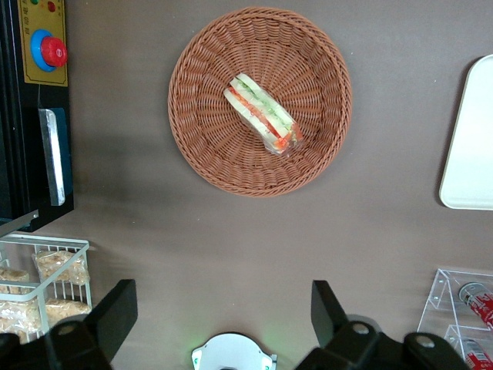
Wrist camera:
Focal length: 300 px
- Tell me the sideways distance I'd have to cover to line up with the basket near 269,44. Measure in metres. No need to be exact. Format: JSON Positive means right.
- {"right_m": 0.05}
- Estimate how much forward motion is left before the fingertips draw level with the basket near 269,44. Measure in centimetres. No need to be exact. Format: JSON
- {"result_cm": 37}
